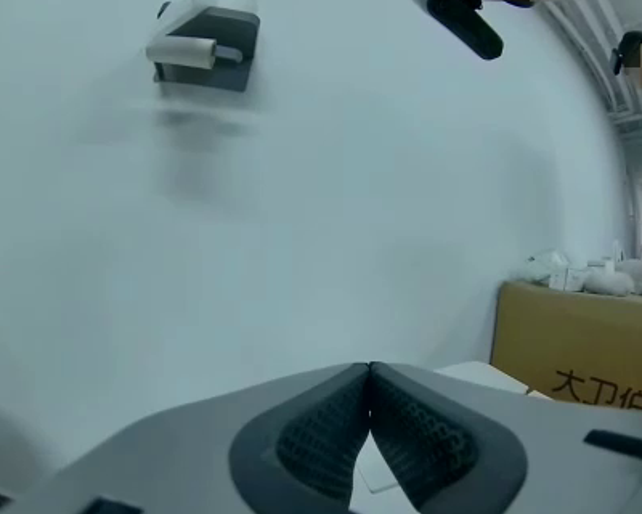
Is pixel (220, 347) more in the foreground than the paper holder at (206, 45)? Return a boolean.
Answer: false
